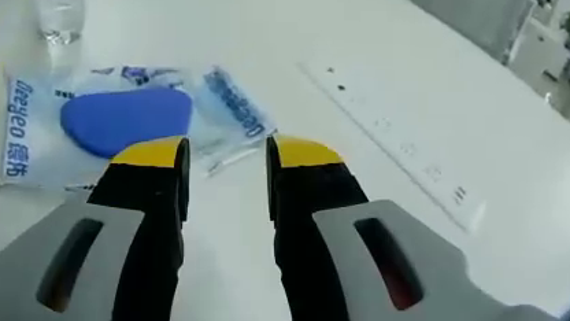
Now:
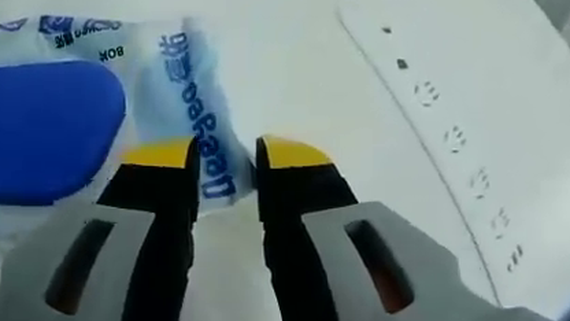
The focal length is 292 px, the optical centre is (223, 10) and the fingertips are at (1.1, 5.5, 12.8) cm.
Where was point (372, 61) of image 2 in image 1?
[333, 97]
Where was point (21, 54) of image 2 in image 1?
[118, 86]
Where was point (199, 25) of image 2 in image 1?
[223, 68]
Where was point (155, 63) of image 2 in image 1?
[205, 89]
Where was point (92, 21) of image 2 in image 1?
[159, 69]
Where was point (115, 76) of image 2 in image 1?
[186, 95]
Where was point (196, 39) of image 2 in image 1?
[226, 76]
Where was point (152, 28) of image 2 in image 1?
[196, 70]
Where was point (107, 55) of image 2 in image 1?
[174, 87]
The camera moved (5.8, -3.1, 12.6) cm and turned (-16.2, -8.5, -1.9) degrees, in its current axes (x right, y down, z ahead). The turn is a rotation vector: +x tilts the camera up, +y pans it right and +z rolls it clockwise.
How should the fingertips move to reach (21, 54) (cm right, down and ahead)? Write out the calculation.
Match in image 1: (118, 86)
Lens distortion: too large to triangulate
Estimated depth ≈ 13.5 cm
Right of the camera ≈ -11.5 cm
Down from the camera ≈ 2.5 cm
Offset = (right, down, depth) - fingertips = (-11.5, 2.5, 13.5) - (1.1, 5.5, 12.8) = (-12.6, -3.0, 0.7) cm
Between the fingers? no
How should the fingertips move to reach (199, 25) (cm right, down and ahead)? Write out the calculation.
Match in image 1: (223, 68)
Lens distortion: small
Without the rotation = (223, 68) rotated by (16.2, 8.5, 1.9) degrees = (266, -15)
Parallax in x = 266 - 199 = 67 px
Pixels from centre = 266 - 223 = 43 px
Depth = (focal length × move right - pixels from centre × move ahead) / parallax = (292 × 5.8 - 43 × 12.6) / 67 = (1693.6 - 541.8) / 67 = 1151.8 / 67 = 17.2 cm
Right of the camera = (x - centre x) × depth / focal length = (199 - 223) × 17.2 / 292 = -1.4 cm
Down from the camera = (y - centre y) × depth / focal length = (25 - 10) × 17.2 / 292 = 0.9 cm
Offset = (right, down, depth) - fingertips = (-1.4, 0.9, 17.2) - (1.1, 5.5, 12.8) = (-2.5, -4.6, 4.4) cm
Between the fingers? no
